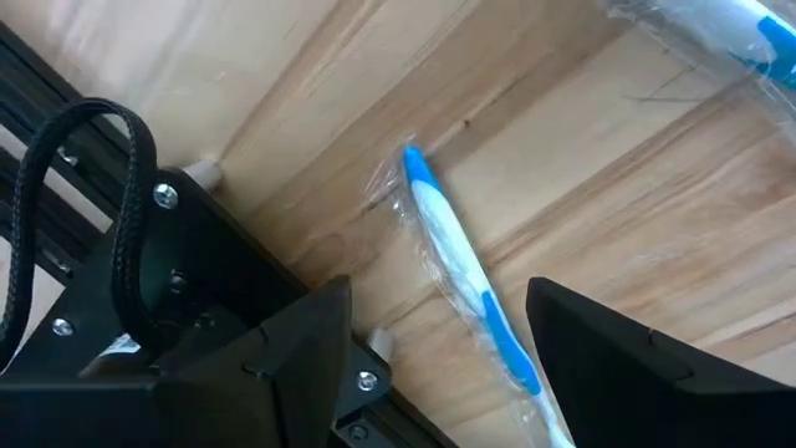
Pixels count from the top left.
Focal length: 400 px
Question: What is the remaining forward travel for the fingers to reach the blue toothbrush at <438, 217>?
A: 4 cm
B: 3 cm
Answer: A

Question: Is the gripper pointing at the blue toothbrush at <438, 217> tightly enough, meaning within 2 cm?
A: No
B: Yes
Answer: B

